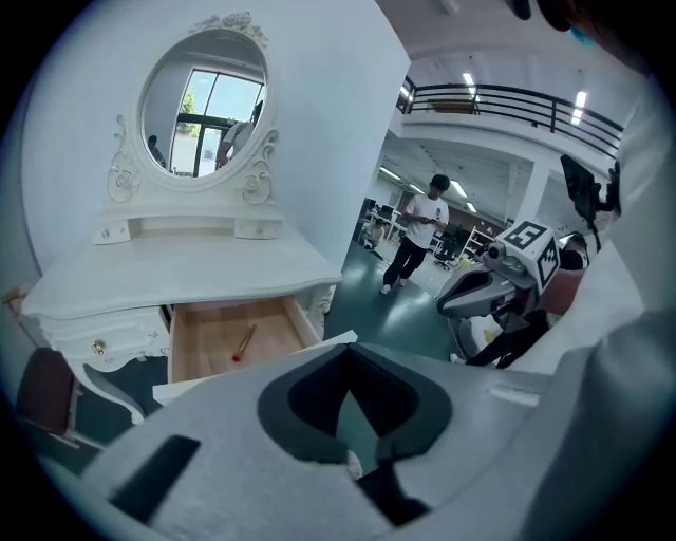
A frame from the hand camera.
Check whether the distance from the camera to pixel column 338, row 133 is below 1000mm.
Yes
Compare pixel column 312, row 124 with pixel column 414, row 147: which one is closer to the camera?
pixel column 312, row 124
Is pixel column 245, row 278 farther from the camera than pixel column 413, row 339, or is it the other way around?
pixel column 413, row 339
